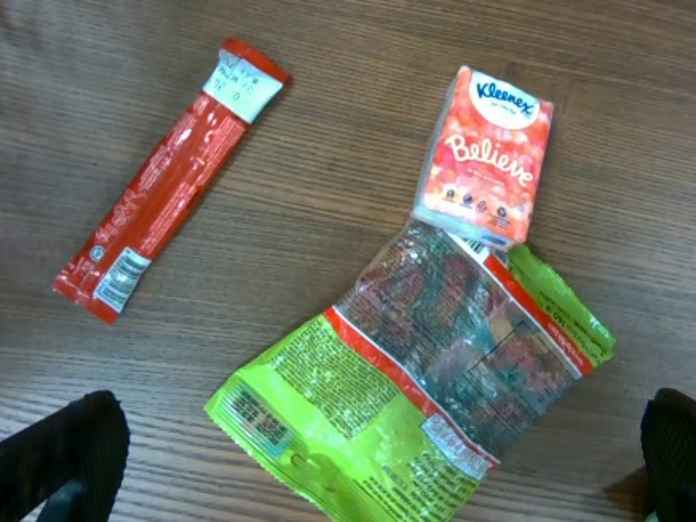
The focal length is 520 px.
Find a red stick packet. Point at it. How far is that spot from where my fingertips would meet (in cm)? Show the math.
Where the fingertips would meet: pixel (383, 419), depth ~ 9.5 cm
Red stick packet: pixel (96, 280), depth ~ 25.1 cm
Forward = object depth - fingertip depth = 25.1 - 9.5 = 15.6 cm
Right of the fingertips ~ -14.1 cm
Down from the fingertips ~ -1.2 cm
Total distance = sqrt(forward**2 + right**2 + down**2) = sqrt(15.6**2 + (-14.1)**2 + (-1.2)**2) = 21.1 cm
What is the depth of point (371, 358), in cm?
25.9
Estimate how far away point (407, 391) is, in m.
0.263
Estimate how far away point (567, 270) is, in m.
0.288
